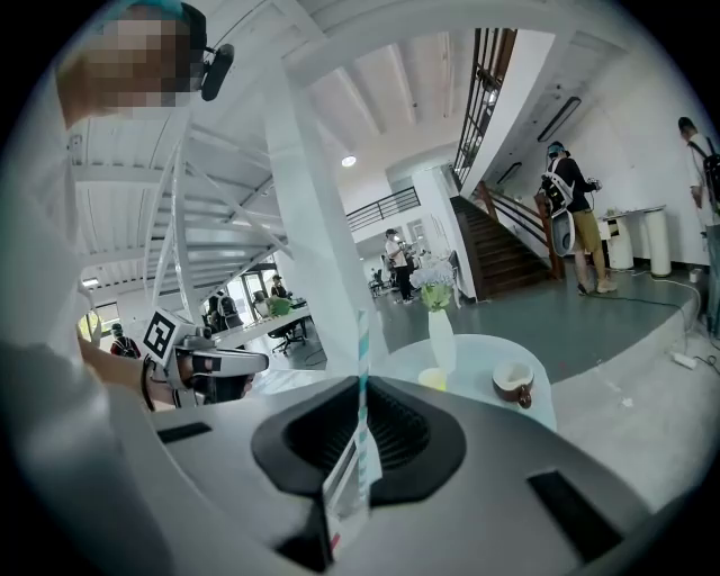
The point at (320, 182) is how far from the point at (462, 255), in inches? 86.8
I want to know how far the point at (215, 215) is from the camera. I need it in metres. 0.933
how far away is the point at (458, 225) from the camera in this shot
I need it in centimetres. 210.8
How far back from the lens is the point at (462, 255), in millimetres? 2175
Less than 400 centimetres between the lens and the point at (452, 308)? yes
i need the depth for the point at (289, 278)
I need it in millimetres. 5056
